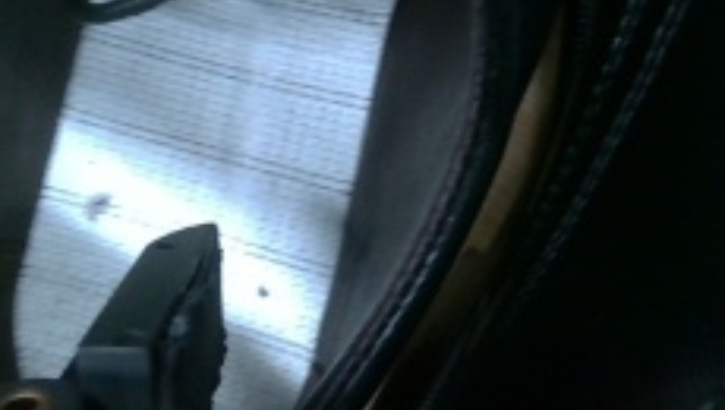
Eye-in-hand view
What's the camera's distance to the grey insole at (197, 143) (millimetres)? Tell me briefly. That's 154mm.
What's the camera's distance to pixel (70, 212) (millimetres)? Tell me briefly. That's 158mm.
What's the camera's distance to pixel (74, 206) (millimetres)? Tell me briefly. That's 158mm.
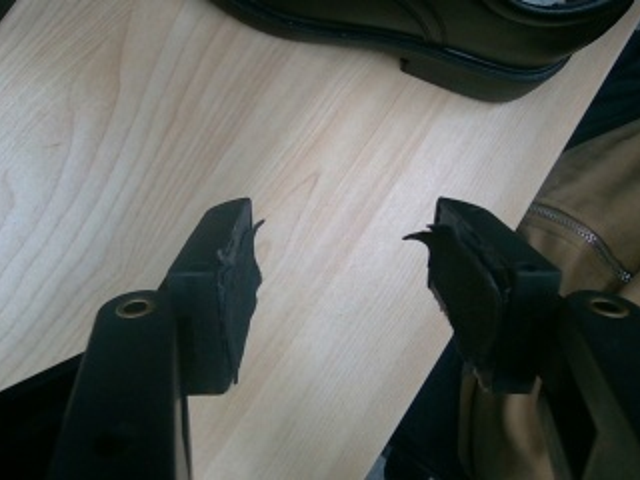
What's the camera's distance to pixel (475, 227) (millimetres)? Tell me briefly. That's 94mm.
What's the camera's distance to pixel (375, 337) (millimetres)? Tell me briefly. That's 267mm.
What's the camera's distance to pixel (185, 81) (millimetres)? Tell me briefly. That's 239mm.
